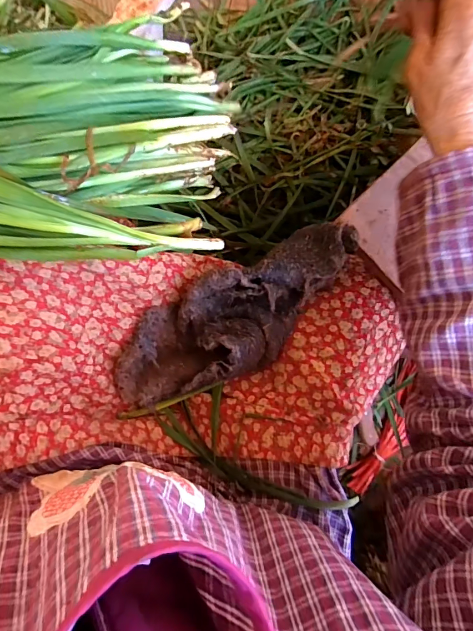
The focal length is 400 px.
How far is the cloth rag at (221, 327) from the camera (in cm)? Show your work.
Opposite edges: (116, 362), (354, 251)
True size ≈ 25.6 cm
Apparent size = √((354 − 116)² + (362 − 251)²) = 263 px
Distance = focal length × true size ÷ apparent size = 400 × 25.6 ÷ 263 = 38.9 cm
